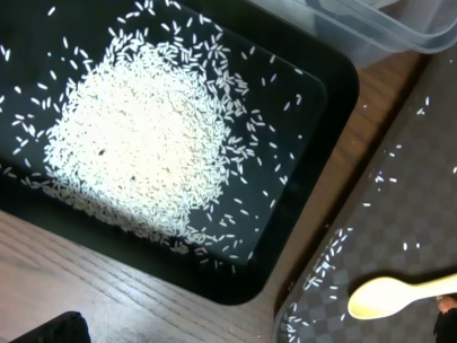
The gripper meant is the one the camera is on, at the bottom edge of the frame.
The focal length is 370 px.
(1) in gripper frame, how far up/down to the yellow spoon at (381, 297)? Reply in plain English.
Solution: It's 5.1 inches down in the gripper's frame.
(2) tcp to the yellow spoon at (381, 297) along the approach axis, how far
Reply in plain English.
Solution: 6.4 inches more.
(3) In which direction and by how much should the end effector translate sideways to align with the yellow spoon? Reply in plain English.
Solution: Estimate: 3.9 inches to the right.
